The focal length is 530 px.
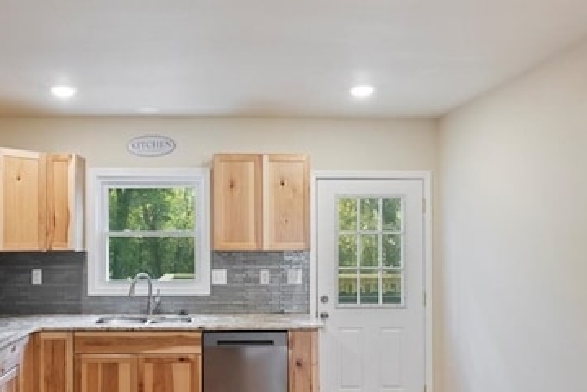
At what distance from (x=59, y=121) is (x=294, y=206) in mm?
2020

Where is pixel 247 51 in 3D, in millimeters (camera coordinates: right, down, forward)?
(-261, -755, 2896)

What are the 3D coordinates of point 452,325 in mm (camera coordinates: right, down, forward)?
(1223, 1025, 4215)

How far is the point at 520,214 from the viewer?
339 centimetres

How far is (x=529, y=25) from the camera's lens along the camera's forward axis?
2745mm

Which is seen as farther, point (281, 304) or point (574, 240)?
point (281, 304)

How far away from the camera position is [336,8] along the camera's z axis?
2.45 meters

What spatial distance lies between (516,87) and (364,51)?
112cm

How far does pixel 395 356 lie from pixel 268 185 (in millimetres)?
1757

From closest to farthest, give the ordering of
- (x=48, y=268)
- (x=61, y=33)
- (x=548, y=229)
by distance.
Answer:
(x=61, y=33) → (x=548, y=229) → (x=48, y=268)

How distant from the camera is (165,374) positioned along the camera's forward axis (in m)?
3.46

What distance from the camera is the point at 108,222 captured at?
4.17 m

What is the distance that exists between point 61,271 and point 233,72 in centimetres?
217

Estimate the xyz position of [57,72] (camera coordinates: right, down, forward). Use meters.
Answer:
(-1.41, -0.73, 3.10)

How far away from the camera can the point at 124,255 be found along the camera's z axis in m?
4.17

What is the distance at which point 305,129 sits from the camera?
14.7ft

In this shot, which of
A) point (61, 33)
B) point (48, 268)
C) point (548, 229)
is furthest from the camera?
point (48, 268)

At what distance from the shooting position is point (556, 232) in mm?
3026

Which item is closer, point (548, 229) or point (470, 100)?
point (548, 229)

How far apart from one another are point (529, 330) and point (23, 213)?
3.42 meters

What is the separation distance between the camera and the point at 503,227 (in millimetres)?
3584

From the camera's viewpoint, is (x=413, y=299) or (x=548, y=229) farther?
(x=413, y=299)

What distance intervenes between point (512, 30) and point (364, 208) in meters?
1.97
